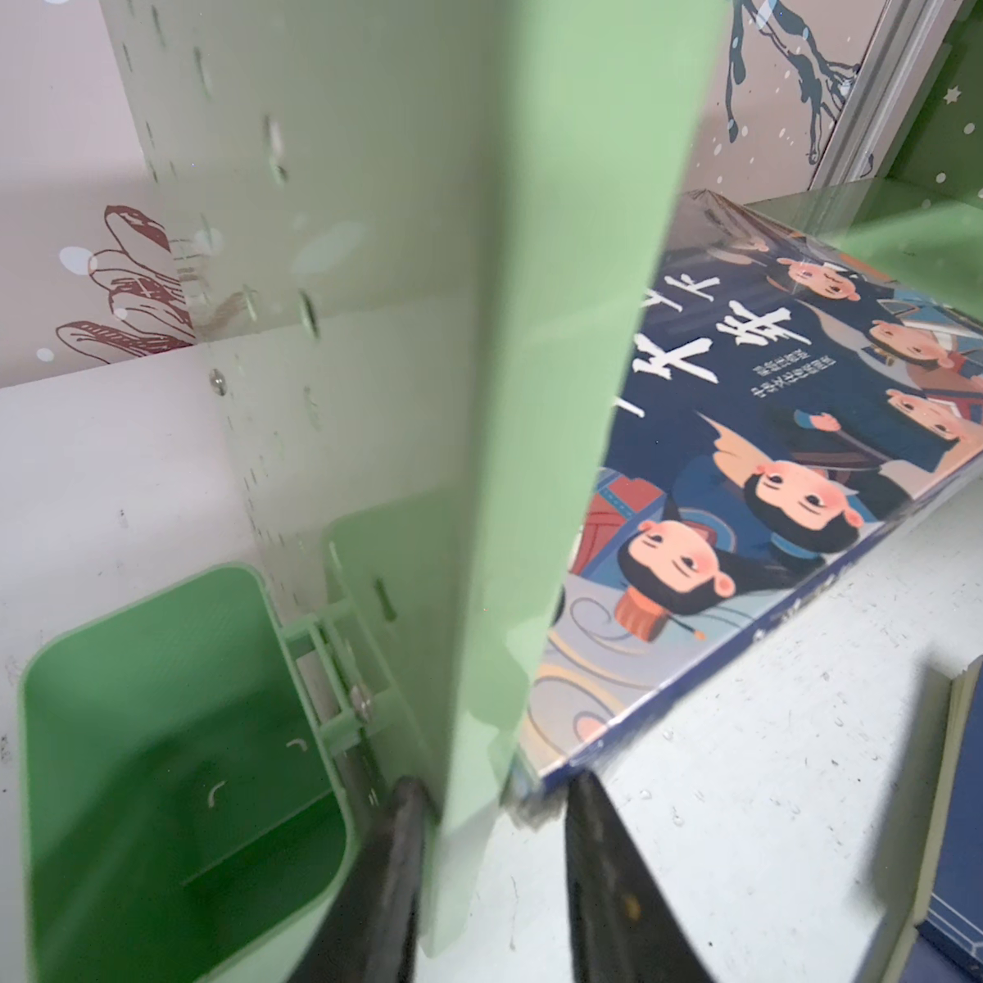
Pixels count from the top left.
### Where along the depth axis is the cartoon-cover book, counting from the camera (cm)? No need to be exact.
17 cm.

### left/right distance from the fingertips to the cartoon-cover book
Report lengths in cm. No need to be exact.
10 cm right.

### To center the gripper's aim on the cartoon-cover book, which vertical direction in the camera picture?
Up.

